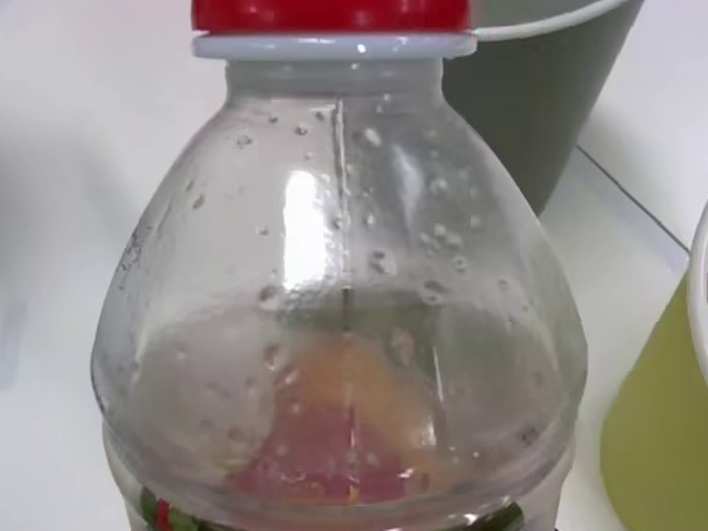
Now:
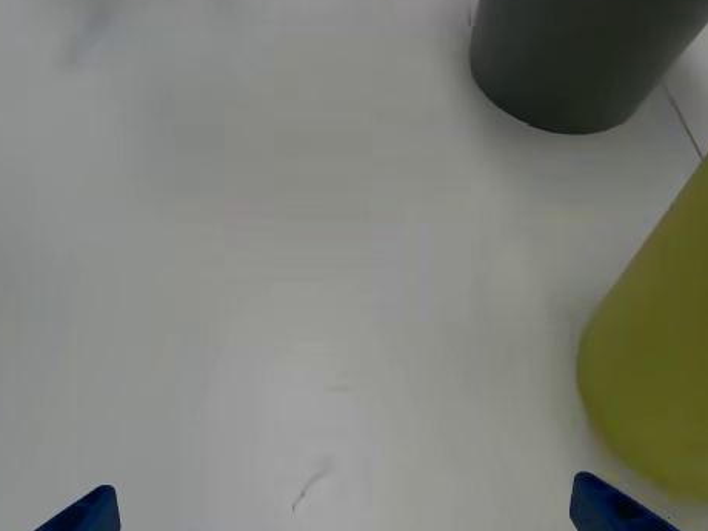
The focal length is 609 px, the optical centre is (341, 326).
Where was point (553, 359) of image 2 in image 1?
[580, 495]
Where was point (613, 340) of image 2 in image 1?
[633, 486]
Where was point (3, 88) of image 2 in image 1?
out of view
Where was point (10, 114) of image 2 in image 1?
out of view
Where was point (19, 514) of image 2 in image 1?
out of view
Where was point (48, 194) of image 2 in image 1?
out of view
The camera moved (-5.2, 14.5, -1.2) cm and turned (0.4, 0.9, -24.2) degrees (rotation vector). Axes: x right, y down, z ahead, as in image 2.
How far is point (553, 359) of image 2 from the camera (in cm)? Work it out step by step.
Match in image 1: (580, 495)
Lens distortion: small
Corrected for the turn = (580, 495) rotated by (-0.4, -0.9, 24.2) degrees = (479, 580)
Shift in y = 580 - 359 = 221 px
Pixels from centre = 580 - 326 = 254 px
Depth = (focal length * move down - pixels from centre * move ahead) / shift = (609 * 14.5 - 254 * (-1.2)) / 221 = (8830.5 - (-304.8)) / 221 = 9135.3 / 221 = 41.3 cm
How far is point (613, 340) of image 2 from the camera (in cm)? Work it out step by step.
Match in image 1: (633, 486)
Lens distortion: small
Corrected for the turn = (633, 486) rotated by (-0.4, -0.9, 24.2) degrees = (531, 593)
Shift in y = 593 - 340 = 253 px
Pixels from centre = 593 - 326 = 267 px
Depth = (focal length * move down - pixels from centre * move ahead) / shift = (609 * 14.5 - 267 * (-1.2)) / 253 = (8830.5 - (-320.4)) / 253 = 9150.9 / 253 = 36.2 cm
